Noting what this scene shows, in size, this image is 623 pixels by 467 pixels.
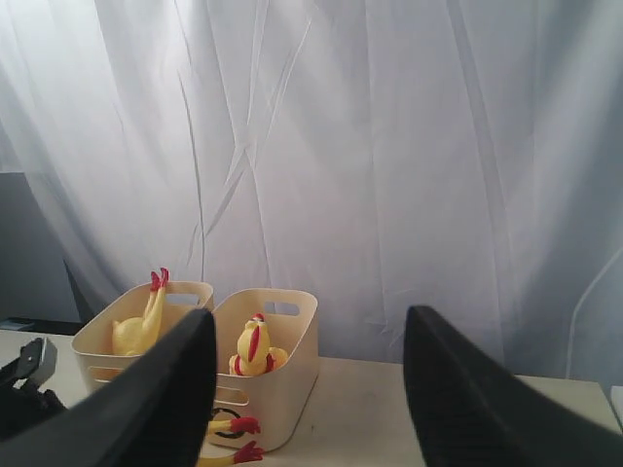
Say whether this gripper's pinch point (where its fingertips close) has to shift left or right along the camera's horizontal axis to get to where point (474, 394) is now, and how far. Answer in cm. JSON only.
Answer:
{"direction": "right", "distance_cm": 2.7}

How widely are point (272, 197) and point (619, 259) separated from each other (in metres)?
0.641

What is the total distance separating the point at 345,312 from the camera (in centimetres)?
103.5

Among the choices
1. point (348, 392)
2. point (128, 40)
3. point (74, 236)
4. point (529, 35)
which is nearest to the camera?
point (529, 35)

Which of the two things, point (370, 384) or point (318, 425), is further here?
point (370, 384)

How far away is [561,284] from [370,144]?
43.3 cm

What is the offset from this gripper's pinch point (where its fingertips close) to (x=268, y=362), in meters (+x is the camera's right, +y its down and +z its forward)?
(-0.058, 0.177, 0.548)

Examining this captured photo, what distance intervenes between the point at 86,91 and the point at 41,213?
469mm

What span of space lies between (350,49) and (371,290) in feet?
1.567

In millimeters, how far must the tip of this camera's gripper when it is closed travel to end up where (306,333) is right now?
668

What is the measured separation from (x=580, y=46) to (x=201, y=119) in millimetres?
675

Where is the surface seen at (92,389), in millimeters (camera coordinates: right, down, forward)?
(-344, 282, 769)

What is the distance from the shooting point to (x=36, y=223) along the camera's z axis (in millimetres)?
1346

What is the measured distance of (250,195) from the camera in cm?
99.4

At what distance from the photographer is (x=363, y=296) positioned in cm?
100.7

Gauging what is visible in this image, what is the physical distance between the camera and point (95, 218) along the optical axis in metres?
1.152

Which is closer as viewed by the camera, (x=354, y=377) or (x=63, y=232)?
(x=354, y=377)

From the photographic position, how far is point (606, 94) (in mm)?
758

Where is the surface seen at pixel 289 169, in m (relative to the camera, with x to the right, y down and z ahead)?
(-0.041, -0.085, 0.950)

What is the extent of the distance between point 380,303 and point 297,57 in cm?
51.7

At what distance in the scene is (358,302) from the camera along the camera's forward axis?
101.6 cm

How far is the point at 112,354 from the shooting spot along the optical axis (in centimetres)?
87.4

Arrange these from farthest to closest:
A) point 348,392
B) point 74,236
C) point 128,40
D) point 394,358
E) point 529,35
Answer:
point 74,236 → point 394,358 → point 128,40 → point 348,392 → point 529,35

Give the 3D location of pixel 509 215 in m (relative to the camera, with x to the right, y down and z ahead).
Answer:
(0.359, 0.005, 0.869)

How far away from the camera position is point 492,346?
966 mm

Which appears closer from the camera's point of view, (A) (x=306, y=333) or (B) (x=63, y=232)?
(A) (x=306, y=333)

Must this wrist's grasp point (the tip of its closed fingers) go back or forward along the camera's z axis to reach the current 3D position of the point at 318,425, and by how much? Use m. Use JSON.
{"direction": "forward", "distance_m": 0.652}
